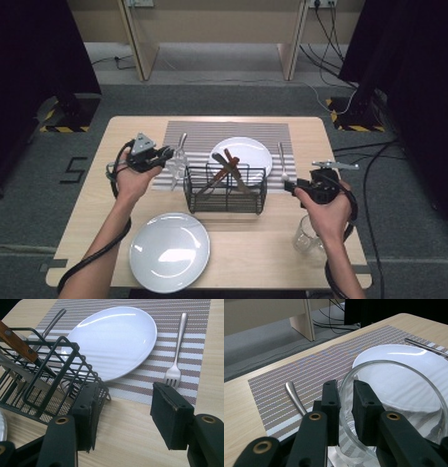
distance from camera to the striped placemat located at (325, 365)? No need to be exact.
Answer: around 36 cm
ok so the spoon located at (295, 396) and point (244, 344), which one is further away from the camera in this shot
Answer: point (244, 344)
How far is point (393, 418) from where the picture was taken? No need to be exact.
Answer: around 7 cm
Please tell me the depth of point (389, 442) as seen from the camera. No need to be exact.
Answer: around 6 cm
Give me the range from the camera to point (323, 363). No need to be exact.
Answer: around 36 cm
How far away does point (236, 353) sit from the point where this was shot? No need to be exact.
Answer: around 167 cm
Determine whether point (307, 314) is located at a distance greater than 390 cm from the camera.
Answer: no
